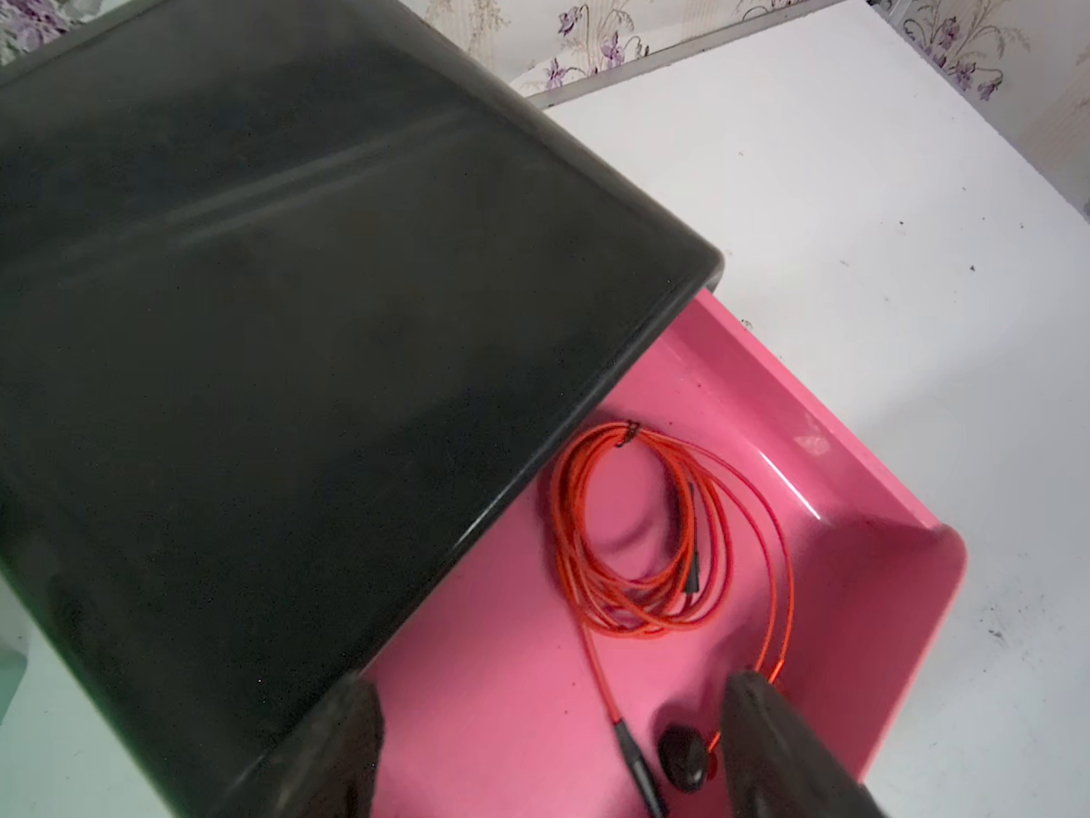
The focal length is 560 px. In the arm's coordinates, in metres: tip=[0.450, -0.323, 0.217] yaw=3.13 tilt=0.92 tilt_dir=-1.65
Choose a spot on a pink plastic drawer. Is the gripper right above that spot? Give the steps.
Pink plastic drawer: at (506, 797)
Going straight down, the gripper lands at: (531, 687)
Error right in the image ≈ -0.006 m
Error up in the image ≈ -0.025 m
Image right, in the arm's axes = (cos(yaw), sin(yaw)) = (cos(3.13), sin(3.13)) = (-1.000, 0.012)
Image up, in the arm's axes = (-sin(yaw), cos(yaw)) = (-0.012, -1.000)
Move = error right · image right + error up · image up = -0.006 · (-1.000, 0.012) + (-0.025) · (-0.012, -1.000) = (0.006, 0.025) m
Goal = tip + move = (0.450, -0.323) + (0.006, 0.025) = (0.456, -0.298) m
Distance to move = √(0.006² + 0.025²) = 0.026 m
Lined up (within 0.02 m)? 0.026 ≥ 0.02, so no
